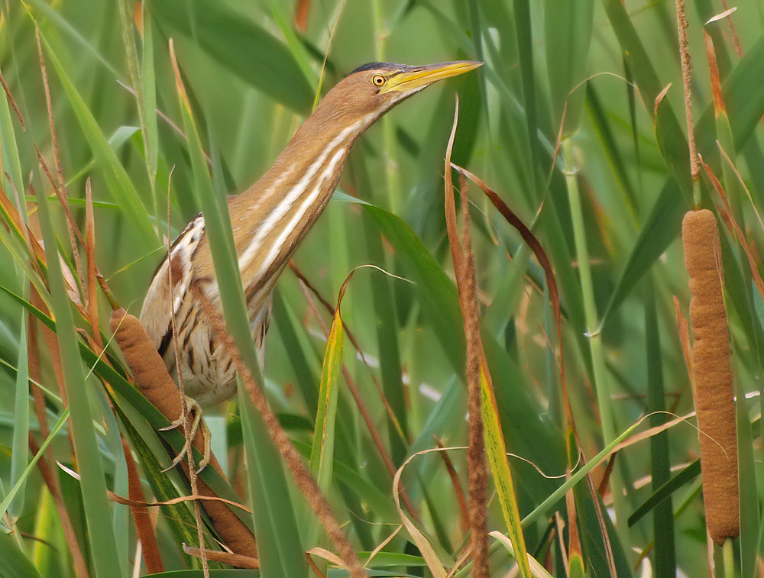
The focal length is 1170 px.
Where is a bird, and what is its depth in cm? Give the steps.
Pixel: (268, 225)
Opposite edges: (167, 369), (396, 63)
Span in pixels = √((396 - 167)² + (369 - 63)²) = 382 px
Real span ≈ 26.8 cm
Distance = focal length × real span / span in pixels = 1170 × 26.8 / 382 = 82.1 cm
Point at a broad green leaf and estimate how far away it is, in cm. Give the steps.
Pixel: (106, 158)
Opposite edges: (40, 33), (153, 245)
Span in pixels = √((153 - 40)² + (245 - 33)²) = 240 px
Real span ≈ 13.6 cm
Distance = focal length × real span / span in pixels = 1170 × 13.6 / 240 = 66.3 cm
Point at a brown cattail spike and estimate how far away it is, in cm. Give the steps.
Pixel: (711, 376)
Opposite edges: (700, 211), (725, 539)
Span in pixels = √((725 - 700)² + (539 - 211)²) = 329 px
Real span ≈ 15.3 cm
Distance = focal length × real span / span in pixels = 1170 × 15.3 / 329 = 54.4 cm
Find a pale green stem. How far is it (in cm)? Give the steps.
Pixel: (593, 330)
Opposite edges: (568, 138), (623, 541)
Span in pixels = √((623 - 568)² + (541 - 138)²) = 407 px
Real span ≈ 24.1 cm
Distance = focal length × real span / span in pixels = 1170 × 24.1 / 407 = 69.3 cm
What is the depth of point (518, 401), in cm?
62.2
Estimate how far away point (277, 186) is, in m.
0.81
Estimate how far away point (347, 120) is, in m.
0.84
